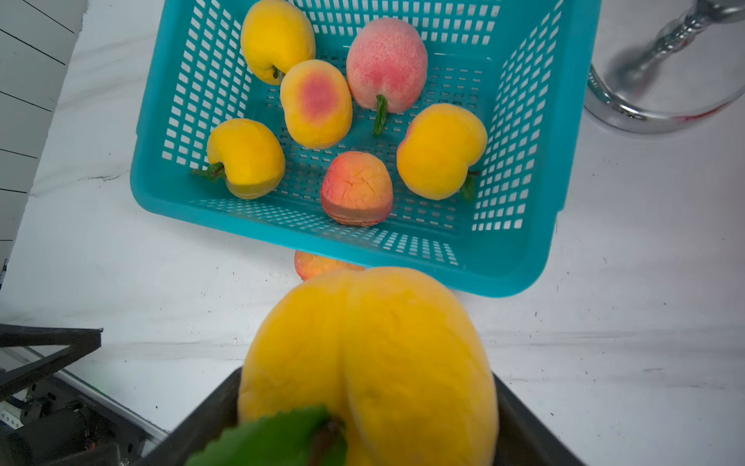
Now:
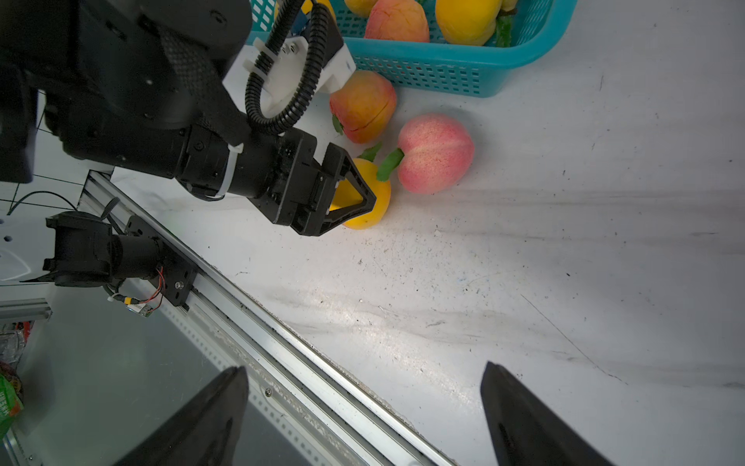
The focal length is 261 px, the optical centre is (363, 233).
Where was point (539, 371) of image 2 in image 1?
out of view
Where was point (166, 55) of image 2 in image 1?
moved
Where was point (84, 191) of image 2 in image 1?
out of view
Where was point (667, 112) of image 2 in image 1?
[611, 257]
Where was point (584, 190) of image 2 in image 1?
[555, 331]
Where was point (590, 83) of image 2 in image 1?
hidden
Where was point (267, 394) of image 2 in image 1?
out of view
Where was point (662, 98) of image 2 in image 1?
[606, 244]
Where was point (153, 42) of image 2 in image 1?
moved
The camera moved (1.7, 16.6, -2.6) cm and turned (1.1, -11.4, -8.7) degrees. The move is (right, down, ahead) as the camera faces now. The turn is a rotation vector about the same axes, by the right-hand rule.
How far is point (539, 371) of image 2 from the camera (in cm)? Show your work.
In image 1: out of view, so can't triangulate
Depth by eye: about 23.8 cm
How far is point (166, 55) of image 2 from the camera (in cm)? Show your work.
In image 1: it moved, so can't triangulate
Depth by eye: about 10.0 cm
